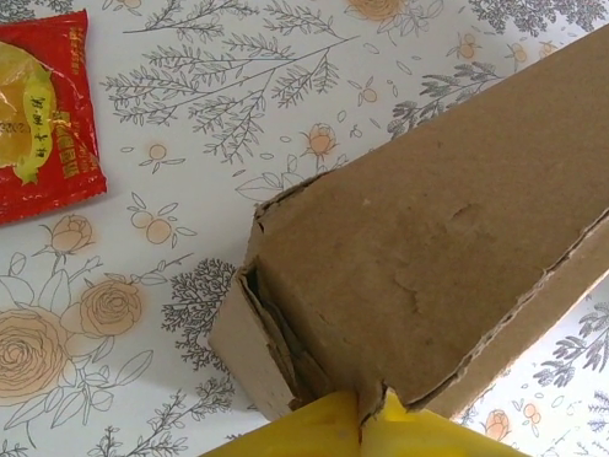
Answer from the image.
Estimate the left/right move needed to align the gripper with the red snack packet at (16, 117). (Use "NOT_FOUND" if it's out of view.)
left 15.7 centimetres
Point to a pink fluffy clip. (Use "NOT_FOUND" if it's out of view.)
NOT_FOUND
